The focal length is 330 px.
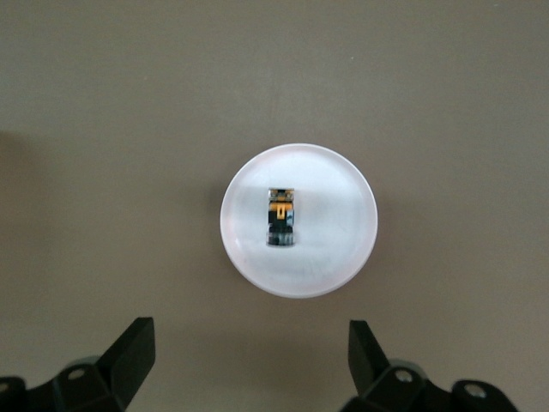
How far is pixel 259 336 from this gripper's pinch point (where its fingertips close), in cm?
29.6

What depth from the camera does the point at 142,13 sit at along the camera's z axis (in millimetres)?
379

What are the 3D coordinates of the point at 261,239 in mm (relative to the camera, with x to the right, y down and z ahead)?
(-19, 40, 409)

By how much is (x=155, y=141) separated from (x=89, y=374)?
33.7 cm

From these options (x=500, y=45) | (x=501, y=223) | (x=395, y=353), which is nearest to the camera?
(x=500, y=45)

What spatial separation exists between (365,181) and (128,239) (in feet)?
0.999

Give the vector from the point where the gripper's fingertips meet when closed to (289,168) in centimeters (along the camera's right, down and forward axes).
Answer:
(2.6, -10.5, 22.9)

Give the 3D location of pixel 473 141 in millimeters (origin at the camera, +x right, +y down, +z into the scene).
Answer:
(230, -77, 384)

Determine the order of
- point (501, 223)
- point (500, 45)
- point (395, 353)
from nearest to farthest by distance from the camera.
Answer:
1. point (500, 45)
2. point (501, 223)
3. point (395, 353)

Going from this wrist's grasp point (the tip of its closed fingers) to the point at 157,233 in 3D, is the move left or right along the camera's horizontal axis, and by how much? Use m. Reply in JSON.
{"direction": "left", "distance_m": 0.141}

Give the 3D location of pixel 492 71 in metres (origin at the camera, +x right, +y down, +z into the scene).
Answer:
(0.244, -0.153, 0.370)

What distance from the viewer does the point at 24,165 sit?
16.38 inches

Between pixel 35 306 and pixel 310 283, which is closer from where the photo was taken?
pixel 310 283

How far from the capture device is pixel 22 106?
15.91 inches

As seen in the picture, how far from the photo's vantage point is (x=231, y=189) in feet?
1.281

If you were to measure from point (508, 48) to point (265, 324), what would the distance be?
433mm

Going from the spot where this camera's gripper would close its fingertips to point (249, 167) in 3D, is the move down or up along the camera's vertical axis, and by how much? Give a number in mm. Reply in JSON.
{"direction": "up", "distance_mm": 106}

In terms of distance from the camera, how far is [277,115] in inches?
15.39

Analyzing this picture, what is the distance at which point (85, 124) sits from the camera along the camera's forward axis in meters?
0.404

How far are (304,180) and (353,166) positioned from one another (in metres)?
0.060

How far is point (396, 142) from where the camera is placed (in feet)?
1.275

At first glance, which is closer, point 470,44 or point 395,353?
point 470,44

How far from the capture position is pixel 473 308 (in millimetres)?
416

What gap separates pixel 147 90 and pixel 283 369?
395mm

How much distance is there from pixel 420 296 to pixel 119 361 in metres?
0.387

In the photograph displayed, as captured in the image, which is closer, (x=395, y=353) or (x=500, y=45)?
(x=500, y=45)

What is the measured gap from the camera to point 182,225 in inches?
16.50
